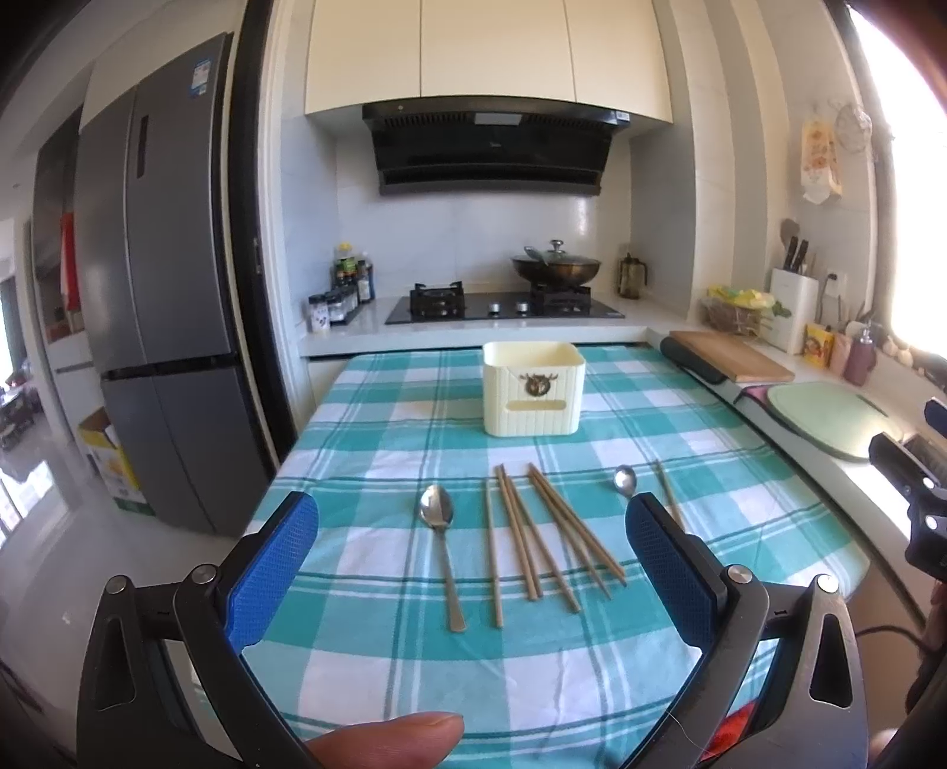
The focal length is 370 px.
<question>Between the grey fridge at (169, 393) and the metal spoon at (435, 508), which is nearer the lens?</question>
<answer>metal spoon</answer>
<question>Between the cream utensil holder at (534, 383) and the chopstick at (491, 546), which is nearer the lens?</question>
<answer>chopstick</answer>
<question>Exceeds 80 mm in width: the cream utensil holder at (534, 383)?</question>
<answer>Yes.</answer>
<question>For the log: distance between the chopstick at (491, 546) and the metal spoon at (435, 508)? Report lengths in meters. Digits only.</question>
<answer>0.085</answer>
